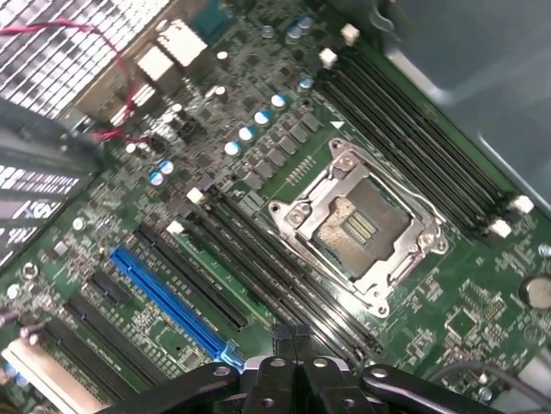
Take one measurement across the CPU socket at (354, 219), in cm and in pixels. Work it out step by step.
True size ≈ 8.4 cm
Opposite edges: (311, 183), (412, 269)
Apparent size = √((412 − 311)² + (269 − 183)²) = 133 px
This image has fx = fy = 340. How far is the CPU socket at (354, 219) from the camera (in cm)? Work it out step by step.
Depth = focal length × true size / apparent size = 340 × 8.4 / 133 = 21.5 cm
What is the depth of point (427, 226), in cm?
21.8
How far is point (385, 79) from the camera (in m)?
0.21
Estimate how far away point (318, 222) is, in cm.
21.0
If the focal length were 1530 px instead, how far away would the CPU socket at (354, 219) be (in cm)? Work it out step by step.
Depth = focal length × true size / apparent size = 1530 × 8.4 / 133 = 96.6 cm
